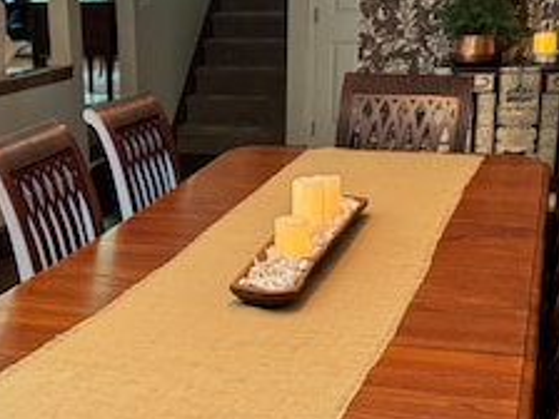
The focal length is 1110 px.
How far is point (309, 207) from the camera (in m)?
2.381
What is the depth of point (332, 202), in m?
2.428
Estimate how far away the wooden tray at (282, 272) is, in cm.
203.7
